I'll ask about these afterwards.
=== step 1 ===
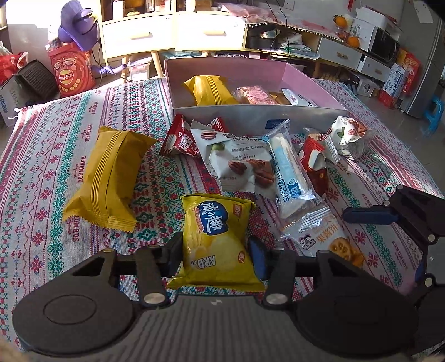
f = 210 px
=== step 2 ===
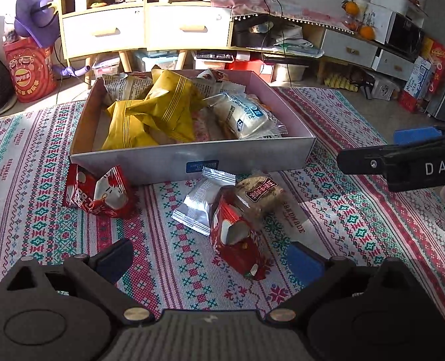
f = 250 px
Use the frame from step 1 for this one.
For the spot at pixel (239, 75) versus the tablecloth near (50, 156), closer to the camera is the tablecloth near (50, 156).
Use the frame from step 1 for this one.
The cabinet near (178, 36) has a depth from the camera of 84.4cm.
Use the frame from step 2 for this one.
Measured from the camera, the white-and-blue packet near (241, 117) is 26.0cm away.
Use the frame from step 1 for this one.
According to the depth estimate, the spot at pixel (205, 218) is 13.7cm from the camera.
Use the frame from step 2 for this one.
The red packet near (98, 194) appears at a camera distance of 18.9cm.
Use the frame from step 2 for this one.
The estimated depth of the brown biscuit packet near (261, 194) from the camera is 21.8cm.
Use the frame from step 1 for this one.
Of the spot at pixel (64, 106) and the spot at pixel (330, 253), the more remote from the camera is the spot at pixel (64, 106).
